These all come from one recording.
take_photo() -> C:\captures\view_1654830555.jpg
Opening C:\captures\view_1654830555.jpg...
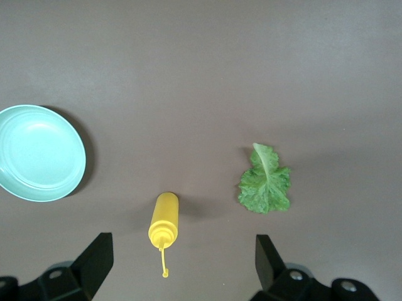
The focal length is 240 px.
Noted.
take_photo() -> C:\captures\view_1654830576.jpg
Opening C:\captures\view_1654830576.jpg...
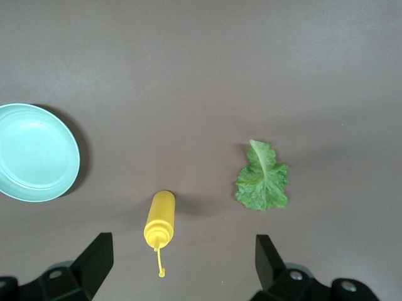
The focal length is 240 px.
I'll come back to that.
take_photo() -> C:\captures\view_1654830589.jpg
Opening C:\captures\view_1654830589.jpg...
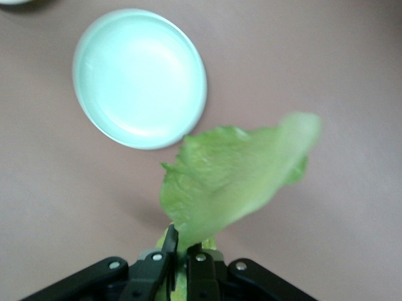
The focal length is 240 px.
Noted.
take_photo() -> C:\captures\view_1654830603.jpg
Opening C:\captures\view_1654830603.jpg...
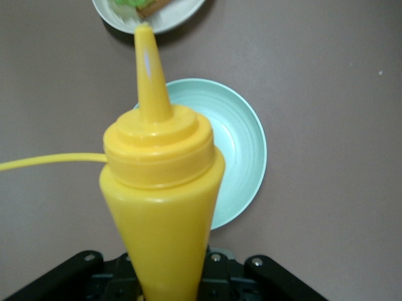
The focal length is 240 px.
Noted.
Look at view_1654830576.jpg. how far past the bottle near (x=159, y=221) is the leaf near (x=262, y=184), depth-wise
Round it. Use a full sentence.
Seen from the camera, the leaf near (x=262, y=184) lies further off than the bottle near (x=159, y=221) by about 11 cm.

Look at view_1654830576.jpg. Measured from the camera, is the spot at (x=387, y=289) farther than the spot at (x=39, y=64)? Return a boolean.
true

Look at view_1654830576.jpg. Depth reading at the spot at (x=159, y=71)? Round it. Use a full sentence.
The distance between the camera and the spot at (x=159, y=71) comes out to 46 cm.

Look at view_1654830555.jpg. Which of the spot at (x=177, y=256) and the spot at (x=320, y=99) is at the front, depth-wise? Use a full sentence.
For the spot at (x=177, y=256) versus the spot at (x=320, y=99), closer to the camera is the spot at (x=320, y=99).

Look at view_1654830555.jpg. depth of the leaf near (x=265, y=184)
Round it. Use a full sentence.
The leaf near (x=265, y=184) has a depth from the camera of 50 cm.

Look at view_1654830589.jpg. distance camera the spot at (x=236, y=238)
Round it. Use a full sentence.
The spot at (x=236, y=238) sits 47 cm from the camera.

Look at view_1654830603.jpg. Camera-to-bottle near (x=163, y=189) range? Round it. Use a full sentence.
From the lens, the bottle near (x=163, y=189) is about 7 cm away.

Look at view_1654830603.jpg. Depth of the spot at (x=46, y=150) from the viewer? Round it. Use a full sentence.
In camera coordinates, the spot at (x=46, y=150) has a depth of 39 cm.

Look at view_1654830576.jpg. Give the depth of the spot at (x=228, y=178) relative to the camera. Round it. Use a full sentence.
The spot at (x=228, y=178) appears at a camera distance of 52 cm.

